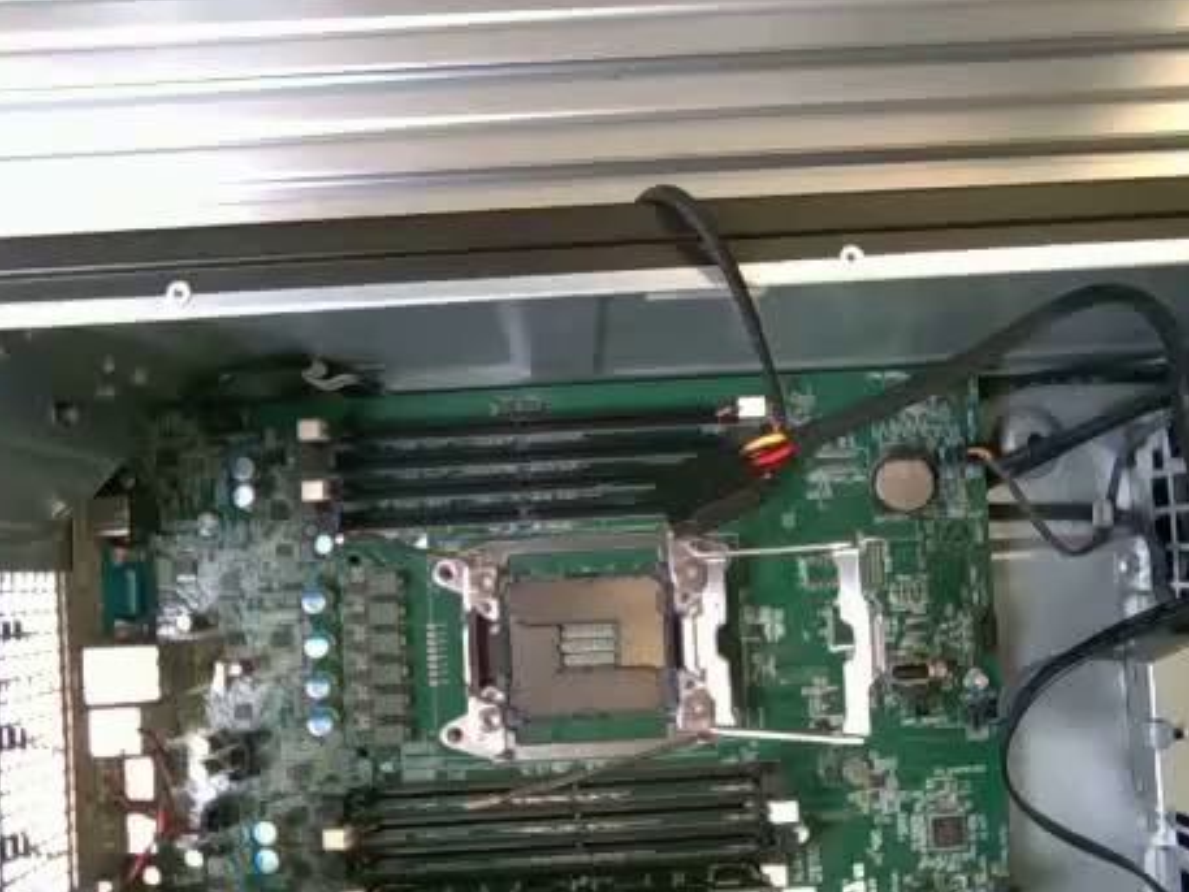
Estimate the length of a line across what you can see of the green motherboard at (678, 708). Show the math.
True size ≈ 28.4 cm
Endpoints: (177, 729), (994, 696)
Apparent size = √((994 − 177)² + (729 − 696)²) = 818 px
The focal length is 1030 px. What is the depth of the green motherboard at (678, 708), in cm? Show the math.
Distance from the camera = focal length × true size ÷ apparent size = 1030 × 28.4 ÷ 818 = 35.8 cm
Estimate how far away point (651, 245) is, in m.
0.21
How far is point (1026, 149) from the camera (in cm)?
38.7
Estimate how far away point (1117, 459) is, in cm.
37.4
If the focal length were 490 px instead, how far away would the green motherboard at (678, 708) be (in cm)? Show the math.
Distance from the camera = focal length × true size ÷ apparent size = 490 × 28.4 ÷ 818 = 17.0 cm
